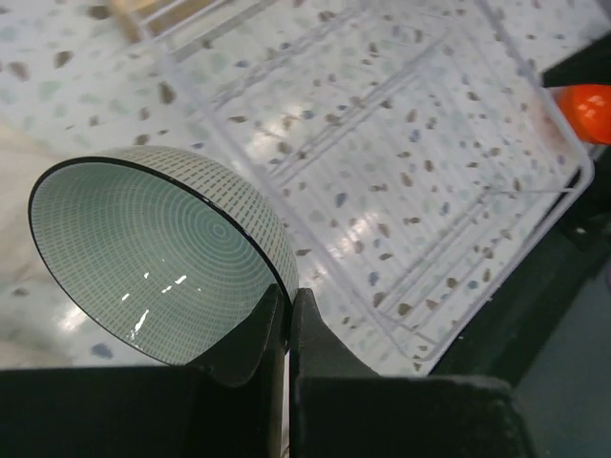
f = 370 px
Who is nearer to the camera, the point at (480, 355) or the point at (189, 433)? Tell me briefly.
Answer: The point at (189, 433), by the look of it.
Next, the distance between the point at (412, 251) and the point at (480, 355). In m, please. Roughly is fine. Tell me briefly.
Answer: About 0.17 metres.
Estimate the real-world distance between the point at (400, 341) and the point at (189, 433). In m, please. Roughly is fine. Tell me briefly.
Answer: About 0.46 metres apart.
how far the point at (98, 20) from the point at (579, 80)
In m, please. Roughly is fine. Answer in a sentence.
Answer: My estimate is 0.43 metres.
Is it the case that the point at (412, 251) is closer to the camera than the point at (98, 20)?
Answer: No
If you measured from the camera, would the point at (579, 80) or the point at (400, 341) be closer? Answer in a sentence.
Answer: The point at (579, 80) is nearer the lens.
